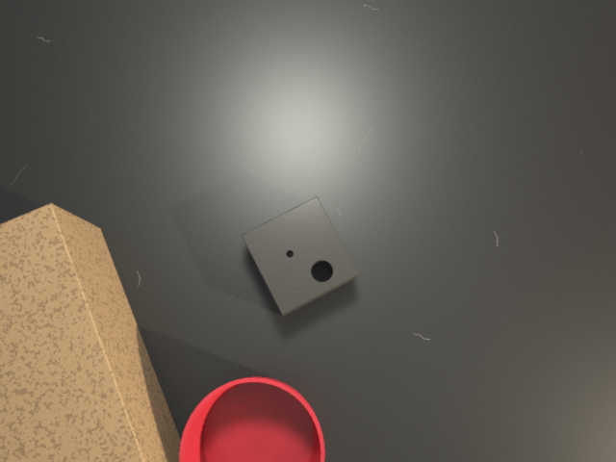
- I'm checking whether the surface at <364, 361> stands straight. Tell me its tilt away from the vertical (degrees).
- 90°
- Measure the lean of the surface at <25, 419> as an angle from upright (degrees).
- 90°
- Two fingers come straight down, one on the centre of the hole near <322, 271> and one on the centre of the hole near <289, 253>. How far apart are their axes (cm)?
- 2.6 cm
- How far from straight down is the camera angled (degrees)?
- 11°
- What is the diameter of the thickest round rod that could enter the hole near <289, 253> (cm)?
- 0.5 cm
